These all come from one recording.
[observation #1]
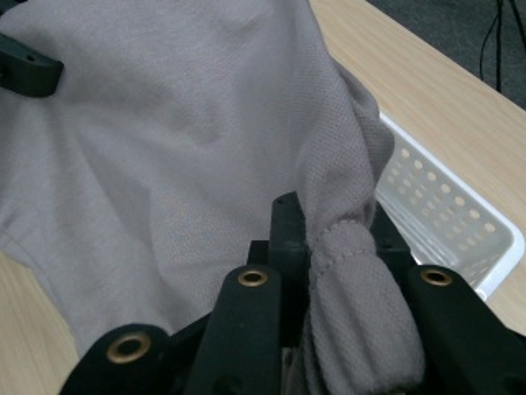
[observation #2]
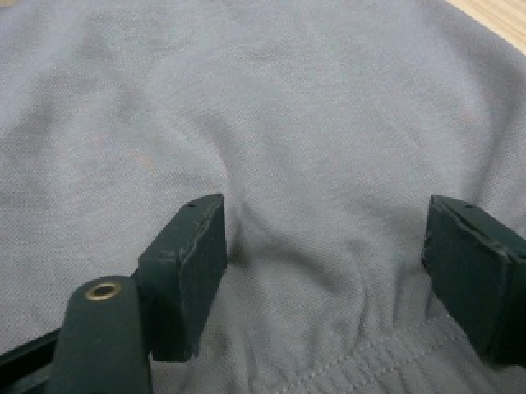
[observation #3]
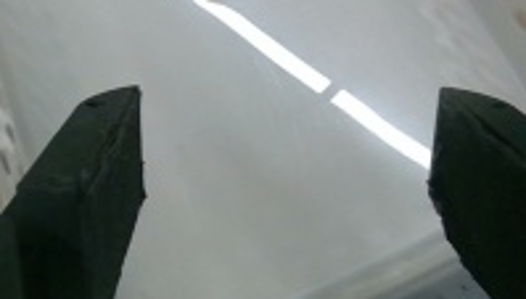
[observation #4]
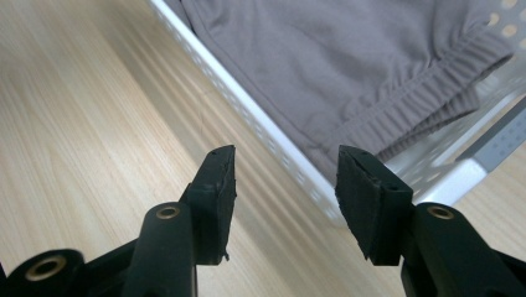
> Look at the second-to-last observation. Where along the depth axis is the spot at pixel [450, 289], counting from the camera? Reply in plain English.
Close to 0.134 meters.
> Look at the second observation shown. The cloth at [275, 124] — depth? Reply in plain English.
About 0.136 meters from the camera.
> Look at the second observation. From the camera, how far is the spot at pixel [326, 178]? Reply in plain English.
Roughly 0.109 meters from the viewpoint.
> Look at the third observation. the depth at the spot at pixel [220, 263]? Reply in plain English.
Looks like 0.208 meters.
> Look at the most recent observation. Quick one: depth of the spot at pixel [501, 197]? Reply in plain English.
Somewhere near 0.199 meters.
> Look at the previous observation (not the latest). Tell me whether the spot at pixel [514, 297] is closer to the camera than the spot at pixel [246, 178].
Yes.
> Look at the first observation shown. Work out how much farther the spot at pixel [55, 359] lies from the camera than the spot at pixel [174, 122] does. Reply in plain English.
The spot at pixel [55, 359] is 0.158 meters farther back.
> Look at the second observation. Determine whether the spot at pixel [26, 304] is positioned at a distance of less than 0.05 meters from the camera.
No.
